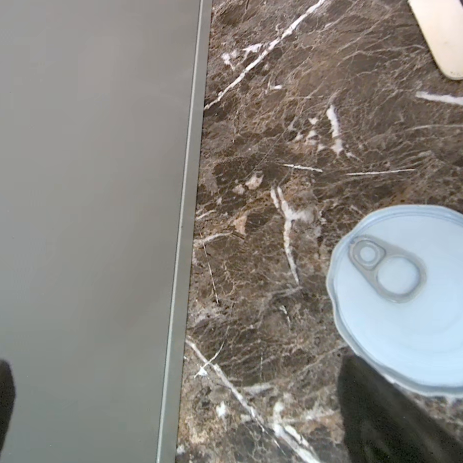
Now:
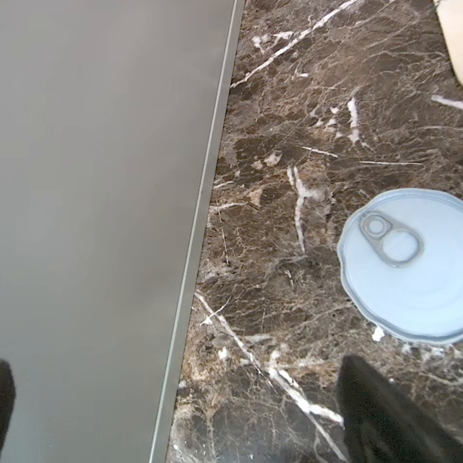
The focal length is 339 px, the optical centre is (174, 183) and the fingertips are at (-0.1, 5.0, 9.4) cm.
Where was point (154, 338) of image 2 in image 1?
[144, 389]
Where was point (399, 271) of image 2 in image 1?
[400, 307]
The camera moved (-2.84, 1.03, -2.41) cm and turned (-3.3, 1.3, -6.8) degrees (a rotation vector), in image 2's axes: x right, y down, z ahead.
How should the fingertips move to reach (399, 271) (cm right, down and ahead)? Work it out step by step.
In image 1: (400, 307)
Lens distortion: small
With the camera's turn undone = (400, 307) rotated by (3.3, -1.3, 6.8) degrees = (370, 308)
Disparity in y = 308 − 271 = 37 px
Pixels from centre = 308 − 183 = 125 px
Depth = (focal length × move down − pixels from centre × move ahead) / disparity = (339 × 1.03 − 125 × (-2.41)) / 37 = (349.17 − (-301.25)) / 37 = 650.42 / 37 = 17.6 cm
Right of the camera ≈ 11.7 cm
Down from the camera ≈ 4.3 cm
Offset = (right, down, depth) − fingertips = (11.7, 4.3, 17.6) − (-0.1, 5.0, 9.4) = (11.8, -0.7, 8.2) cm
Would the fingertips close on that exact spot? no
